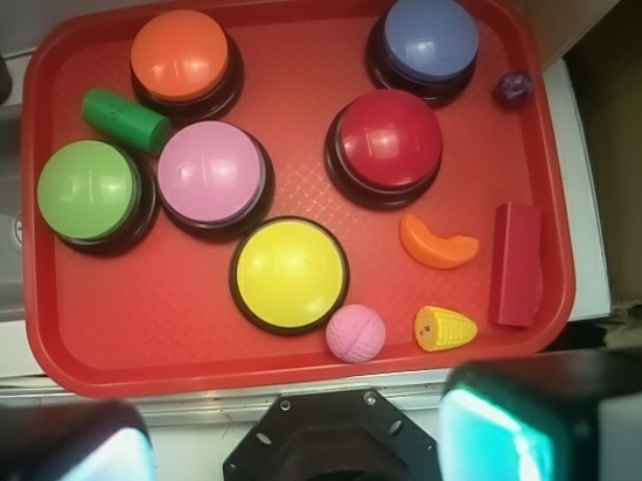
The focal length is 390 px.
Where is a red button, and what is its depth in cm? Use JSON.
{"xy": [386, 144], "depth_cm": 25.9}
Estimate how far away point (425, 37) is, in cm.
27.0
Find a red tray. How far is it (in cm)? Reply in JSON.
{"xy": [166, 337], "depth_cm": 28.7}
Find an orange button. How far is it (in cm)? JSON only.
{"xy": [181, 57], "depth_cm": 26.2}
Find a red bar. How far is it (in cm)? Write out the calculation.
Position in the image: (515, 264)
Edge pixels: (513, 325), (521, 204)
Size in the image = √((521 - 513)² + (325 - 204)²) = 121 px
Real size ≈ 9.3 cm
Depth = focal length × real size / size in the image = 390 × 9.3 / 121 = 30.0 cm
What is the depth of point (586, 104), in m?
0.307
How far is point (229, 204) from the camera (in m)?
0.259
